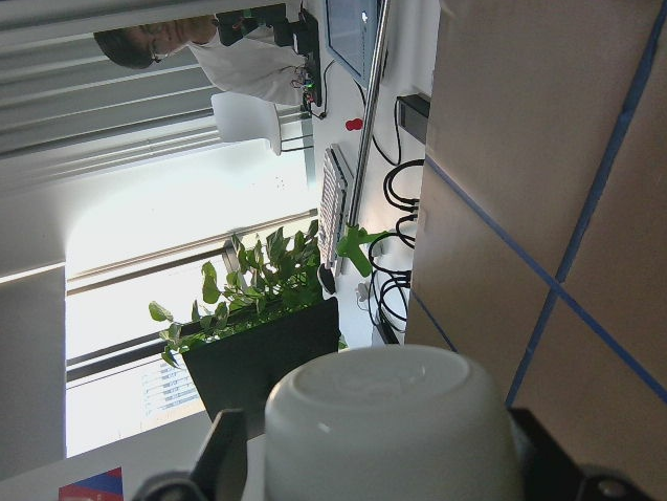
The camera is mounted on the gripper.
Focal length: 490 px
**Tell which is farther away: the spot at (634, 160) or the spot at (328, 121).**
the spot at (328, 121)

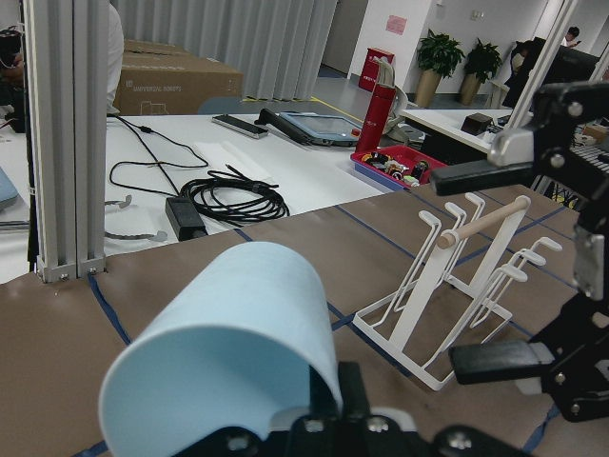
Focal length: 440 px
**Tell which is farther away: the spot at (140, 256) or the spot at (211, 417).**
the spot at (140, 256)

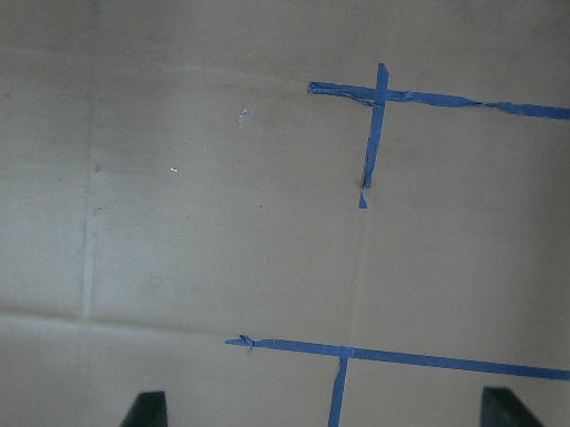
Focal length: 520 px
**Tell which is farther away: the spot at (510, 414) or the spot at (177, 108).**
the spot at (177, 108)

